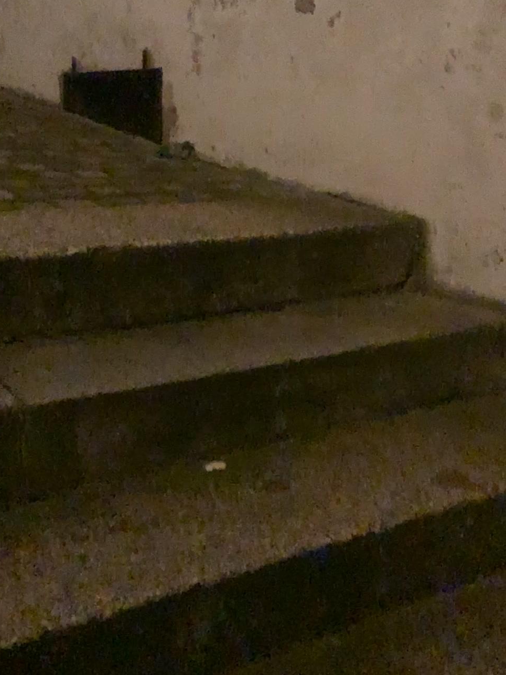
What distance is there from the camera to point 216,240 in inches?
66.6

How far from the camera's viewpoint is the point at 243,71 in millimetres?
2424

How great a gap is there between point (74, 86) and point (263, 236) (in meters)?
1.89

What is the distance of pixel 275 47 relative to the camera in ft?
7.51

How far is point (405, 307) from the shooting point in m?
1.84

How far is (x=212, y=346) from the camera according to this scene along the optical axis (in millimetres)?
1551

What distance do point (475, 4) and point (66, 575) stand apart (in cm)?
138

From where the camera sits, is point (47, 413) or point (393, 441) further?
point (393, 441)

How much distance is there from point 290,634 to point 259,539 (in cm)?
15

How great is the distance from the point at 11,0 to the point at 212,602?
3386mm

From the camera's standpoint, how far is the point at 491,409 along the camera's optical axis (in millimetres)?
1711

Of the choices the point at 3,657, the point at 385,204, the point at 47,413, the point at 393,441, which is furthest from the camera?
the point at 385,204

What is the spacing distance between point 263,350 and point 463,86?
755 mm

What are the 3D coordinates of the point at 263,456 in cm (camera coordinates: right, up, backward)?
(2, -21, -147)

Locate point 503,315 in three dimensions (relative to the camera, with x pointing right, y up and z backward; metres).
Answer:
(0.54, 0.05, -1.79)

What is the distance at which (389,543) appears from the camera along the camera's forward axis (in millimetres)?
1303

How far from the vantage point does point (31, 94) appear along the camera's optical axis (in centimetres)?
372

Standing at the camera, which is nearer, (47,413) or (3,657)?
(3,657)

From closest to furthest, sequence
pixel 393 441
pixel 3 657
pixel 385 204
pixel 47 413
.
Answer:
pixel 3 657, pixel 47 413, pixel 393 441, pixel 385 204

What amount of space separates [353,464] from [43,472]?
0.53m

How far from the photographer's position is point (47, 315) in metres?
1.52

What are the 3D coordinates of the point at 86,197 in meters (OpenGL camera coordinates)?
(-0.40, 0.33, -1.98)
